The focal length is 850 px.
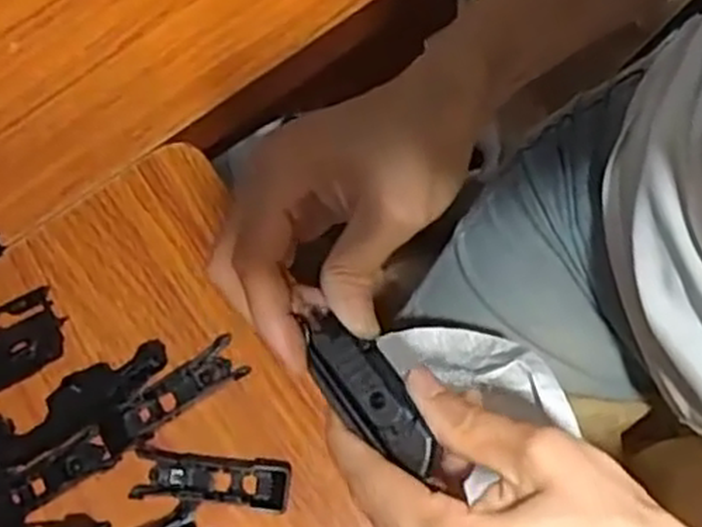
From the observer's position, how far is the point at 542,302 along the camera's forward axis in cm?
49.0

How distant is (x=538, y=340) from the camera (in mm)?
492

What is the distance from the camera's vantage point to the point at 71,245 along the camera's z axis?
40.3 cm

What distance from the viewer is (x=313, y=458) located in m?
0.367

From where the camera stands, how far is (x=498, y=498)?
0.881ft

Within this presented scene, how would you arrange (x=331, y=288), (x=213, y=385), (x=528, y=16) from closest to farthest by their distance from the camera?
(x=331, y=288)
(x=528, y=16)
(x=213, y=385)

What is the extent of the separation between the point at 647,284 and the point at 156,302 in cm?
22.5

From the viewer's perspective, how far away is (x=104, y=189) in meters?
0.406

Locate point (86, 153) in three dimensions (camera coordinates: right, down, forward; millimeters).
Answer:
(-130, -54, 417)

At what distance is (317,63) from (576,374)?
23.5 centimetres

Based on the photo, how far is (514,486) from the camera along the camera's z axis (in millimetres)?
268

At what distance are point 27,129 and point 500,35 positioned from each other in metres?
0.240

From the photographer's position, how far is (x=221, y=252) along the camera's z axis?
0.299 m

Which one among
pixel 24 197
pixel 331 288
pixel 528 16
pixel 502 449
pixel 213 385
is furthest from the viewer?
pixel 24 197

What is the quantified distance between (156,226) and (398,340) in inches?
5.44

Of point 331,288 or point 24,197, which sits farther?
point 24,197

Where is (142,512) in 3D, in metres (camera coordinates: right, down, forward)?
(-0.090, 0.108, 0.369)

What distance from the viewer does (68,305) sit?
0.396 metres

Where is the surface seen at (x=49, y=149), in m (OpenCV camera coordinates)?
(-0.149, -0.056, 0.419)

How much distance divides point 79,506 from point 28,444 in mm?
35

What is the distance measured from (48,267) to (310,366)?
0.167 metres

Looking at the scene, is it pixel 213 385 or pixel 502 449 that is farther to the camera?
pixel 213 385

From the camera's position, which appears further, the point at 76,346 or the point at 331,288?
the point at 76,346
